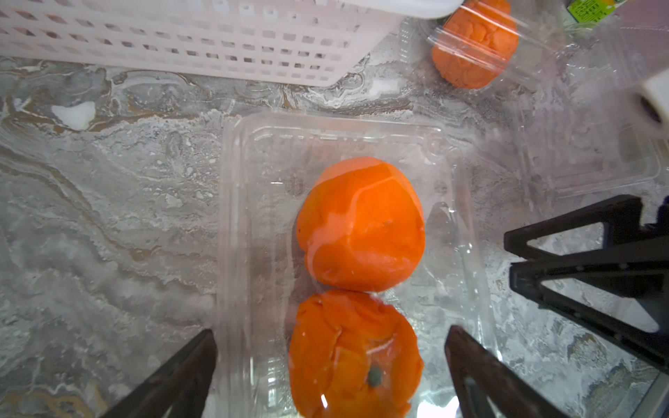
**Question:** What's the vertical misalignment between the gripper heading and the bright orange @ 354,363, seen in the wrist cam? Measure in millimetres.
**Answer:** The vertical component of the bright orange @ 354,363's offset from the gripper axis, in the wrist image, is 15 millimetres down.

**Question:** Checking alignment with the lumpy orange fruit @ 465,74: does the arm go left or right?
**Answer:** Horizontally, the lumpy orange fruit @ 465,74 is offset from the gripper to the right.

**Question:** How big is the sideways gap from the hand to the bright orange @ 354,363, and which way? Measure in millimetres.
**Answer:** The TCP must translate sideways to align with the bright orange @ 354,363, by 10 millimetres right.

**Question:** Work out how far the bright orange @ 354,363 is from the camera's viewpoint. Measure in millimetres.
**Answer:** From the look of it, the bright orange @ 354,363 is 102 millimetres from the camera.

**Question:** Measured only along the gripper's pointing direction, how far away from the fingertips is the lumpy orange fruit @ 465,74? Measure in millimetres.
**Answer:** Depth-wise, along the approach, the lumpy orange fruit @ 465,74 lies in front of the fingers by 180 millimetres.

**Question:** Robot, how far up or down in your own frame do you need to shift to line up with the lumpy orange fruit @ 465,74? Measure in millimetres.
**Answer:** Measured in the wrist cam image, the lumpy orange fruit @ 465,74's vertical distance from the end effector's aim line is 91 millimetres up.

